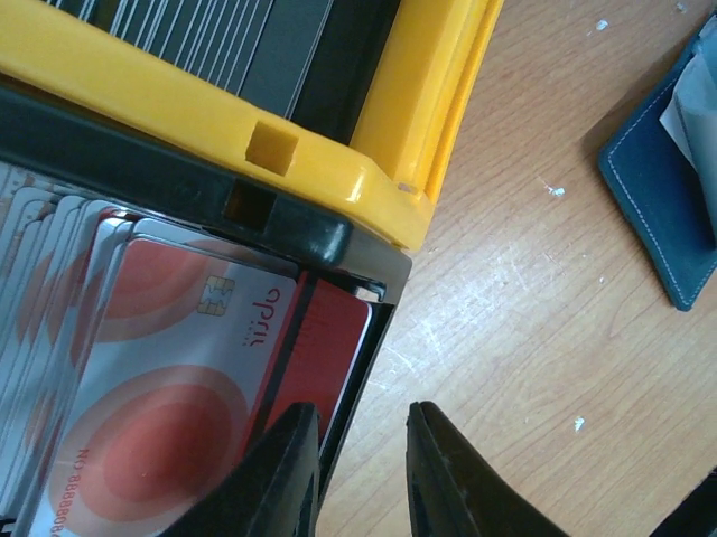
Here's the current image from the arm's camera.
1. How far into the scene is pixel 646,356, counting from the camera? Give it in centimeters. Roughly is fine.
It's about 22 centimeters away.
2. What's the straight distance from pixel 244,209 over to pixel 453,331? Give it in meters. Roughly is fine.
Best guess: 0.13 meters.
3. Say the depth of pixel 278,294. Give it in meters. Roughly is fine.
0.13 meters or so.
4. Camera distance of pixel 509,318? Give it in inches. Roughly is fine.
Depth: 8 inches.
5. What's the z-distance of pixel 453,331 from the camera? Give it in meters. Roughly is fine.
The camera is 0.18 meters from pixel 453,331.
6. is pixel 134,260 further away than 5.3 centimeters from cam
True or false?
true
